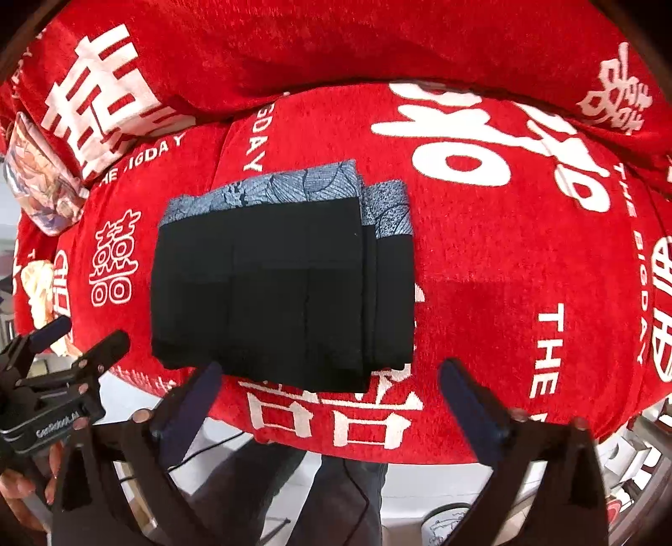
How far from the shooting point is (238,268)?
0.213m

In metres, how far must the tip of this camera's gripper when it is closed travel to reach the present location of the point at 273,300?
0.091

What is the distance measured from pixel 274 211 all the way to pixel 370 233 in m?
0.082

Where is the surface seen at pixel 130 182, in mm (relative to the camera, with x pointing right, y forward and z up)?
(-398, 372, 204)

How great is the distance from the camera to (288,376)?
0.648ft

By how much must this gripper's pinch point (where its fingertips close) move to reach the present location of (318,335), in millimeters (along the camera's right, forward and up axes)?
(-10, 63, -1)

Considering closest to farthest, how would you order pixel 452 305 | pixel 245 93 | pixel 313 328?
1. pixel 313 328
2. pixel 452 305
3. pixel 245 93

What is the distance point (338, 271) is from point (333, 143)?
18.6cm

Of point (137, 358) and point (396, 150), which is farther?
point (137, 358)

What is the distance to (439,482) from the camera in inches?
26.68

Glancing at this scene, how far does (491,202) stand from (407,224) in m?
0.120

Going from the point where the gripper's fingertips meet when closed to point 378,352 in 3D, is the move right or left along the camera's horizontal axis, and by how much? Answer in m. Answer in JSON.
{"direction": "right", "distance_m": 0.035}

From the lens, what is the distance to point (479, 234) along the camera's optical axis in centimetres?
23.5

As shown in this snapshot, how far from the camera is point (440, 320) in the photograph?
239 millimetres

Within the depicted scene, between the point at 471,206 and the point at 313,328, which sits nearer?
the point at 313,328

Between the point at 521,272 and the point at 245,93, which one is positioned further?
the point at 245,93

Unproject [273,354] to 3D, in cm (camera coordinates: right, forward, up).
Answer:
(-4.6, 20.0, -5.5)

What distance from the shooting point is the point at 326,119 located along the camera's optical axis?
11.52 inches

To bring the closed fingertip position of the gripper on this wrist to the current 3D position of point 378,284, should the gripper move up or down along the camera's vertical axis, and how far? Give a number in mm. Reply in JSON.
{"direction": "up", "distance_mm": 37}

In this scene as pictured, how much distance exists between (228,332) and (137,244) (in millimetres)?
299

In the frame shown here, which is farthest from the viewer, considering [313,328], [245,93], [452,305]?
[245,93]

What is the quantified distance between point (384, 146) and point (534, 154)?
0.660 feet

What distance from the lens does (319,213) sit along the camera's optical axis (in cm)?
20.2

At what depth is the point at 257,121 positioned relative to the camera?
330mm

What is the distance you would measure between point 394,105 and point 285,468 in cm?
68.0

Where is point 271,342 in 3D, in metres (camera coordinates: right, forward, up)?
(-0.048, 0.201, -0.046)

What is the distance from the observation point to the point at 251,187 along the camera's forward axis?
0.720 feet
